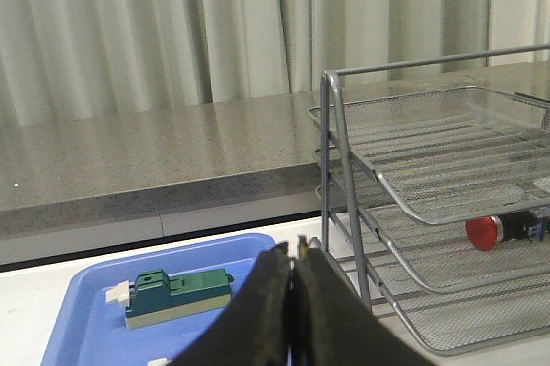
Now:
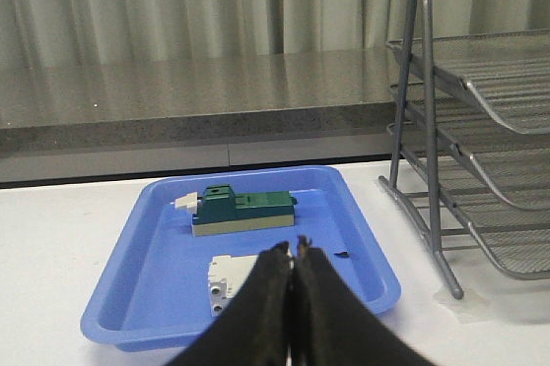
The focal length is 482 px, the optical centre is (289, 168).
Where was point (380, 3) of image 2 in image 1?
[303, 50]
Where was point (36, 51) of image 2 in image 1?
out of view
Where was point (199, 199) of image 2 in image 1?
[131, 288]
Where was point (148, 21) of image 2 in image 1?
[69, 79]
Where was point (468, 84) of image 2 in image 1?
[380, 176]
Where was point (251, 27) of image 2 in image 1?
[178, 79]
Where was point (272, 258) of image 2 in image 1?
on the gripper
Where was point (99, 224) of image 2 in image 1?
[25, 323]
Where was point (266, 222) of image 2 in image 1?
[203, 305]
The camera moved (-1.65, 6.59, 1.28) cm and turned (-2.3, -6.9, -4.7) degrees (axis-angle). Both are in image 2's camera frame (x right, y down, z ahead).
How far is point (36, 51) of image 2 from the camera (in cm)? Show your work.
Match in image 1: out of view, so can't triangulate
Depth ≈ 119.4 cm
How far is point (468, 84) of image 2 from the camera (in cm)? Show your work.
Match in image 1: (380, 176)
Lens distortion: small
Without the rotation = (380, 176) rotated by (2.3, 6.9, 4.7) degrees = (442, 167)
Disparity in y = 167 - 84 = 83 px
Pixels from centre = 167 - 168 = -1 px
Depth = (focal length · move down - pixels from centre · move ahead) / disparity = (482 · 6.59 - (-1) · 1.28) / 83 = (3176.38 - (-1.28)) / 83 = 3177.66 / 83 = 38.3 cm
